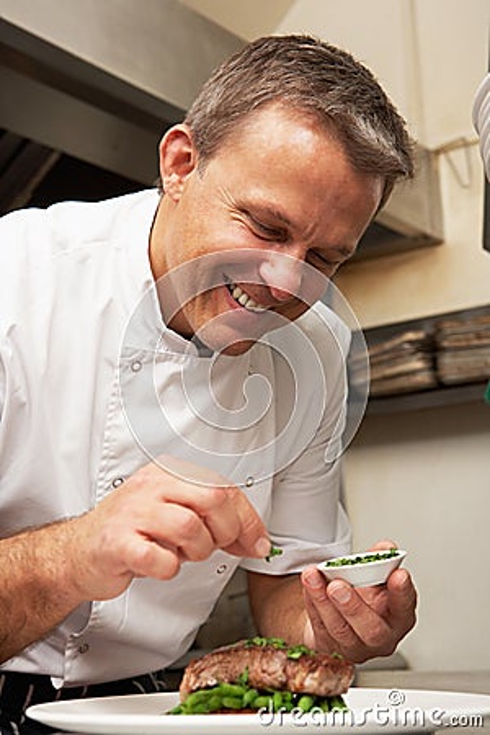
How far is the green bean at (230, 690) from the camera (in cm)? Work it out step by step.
Edges: (216, 689), (245, 691)
Physical size ~ 2.5 cm
Size in the image = sqrt((245 - 216)**2 + (691 - 689)**2) = 29 px
Focal length ~ 1070 px
Distance = focal length * physical size / size in the image = 1070 * 2.5 / 29 = 92.2 cm
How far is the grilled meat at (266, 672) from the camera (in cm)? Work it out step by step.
Edges: (184, 670), (354, 668)
Physical size ~ 14.4 cm
Size in the image = sqrt((354 - 184)**2 + (670 - 668)**2) = 170 px
Distance = focal length * physical size / size in the image = 1070 * 14.4 / 170 = 90.6 cm
